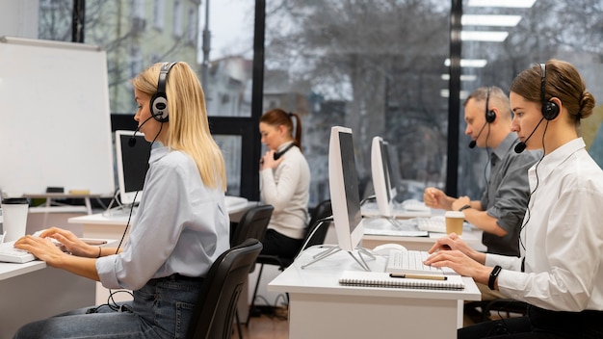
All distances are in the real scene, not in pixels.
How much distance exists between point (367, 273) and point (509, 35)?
3566mm

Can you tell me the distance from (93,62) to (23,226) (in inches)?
106

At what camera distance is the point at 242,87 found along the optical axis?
5027 millimetres

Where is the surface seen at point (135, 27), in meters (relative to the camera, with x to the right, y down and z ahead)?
(-1.24, -1.06, 5.04)

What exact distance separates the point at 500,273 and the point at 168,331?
873 millimetres

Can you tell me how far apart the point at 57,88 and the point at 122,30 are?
0.81 metres

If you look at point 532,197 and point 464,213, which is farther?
point 464,213

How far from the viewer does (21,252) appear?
5.88ft

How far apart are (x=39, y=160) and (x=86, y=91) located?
1.82ft

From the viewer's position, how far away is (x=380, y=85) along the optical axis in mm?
5000

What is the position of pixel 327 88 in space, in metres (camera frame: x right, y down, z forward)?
(0.20, -0.60, 5.01)

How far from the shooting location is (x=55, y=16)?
5059 millimetres

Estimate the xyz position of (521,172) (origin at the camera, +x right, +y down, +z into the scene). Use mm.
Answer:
(955, 15, 2930)

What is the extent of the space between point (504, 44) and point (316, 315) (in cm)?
370

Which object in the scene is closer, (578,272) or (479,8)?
(578,272)

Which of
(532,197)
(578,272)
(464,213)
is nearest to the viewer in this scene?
(578,272)

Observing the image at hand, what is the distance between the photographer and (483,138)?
137 inches

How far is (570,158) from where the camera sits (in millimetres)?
1772

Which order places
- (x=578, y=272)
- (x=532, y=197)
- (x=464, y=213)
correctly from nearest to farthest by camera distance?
(x=578, y=272), (x=532, y=197), (x=464, y=213)

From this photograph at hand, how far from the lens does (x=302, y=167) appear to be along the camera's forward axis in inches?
161

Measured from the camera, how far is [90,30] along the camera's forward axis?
16.6 feet

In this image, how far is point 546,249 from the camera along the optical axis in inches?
66.8
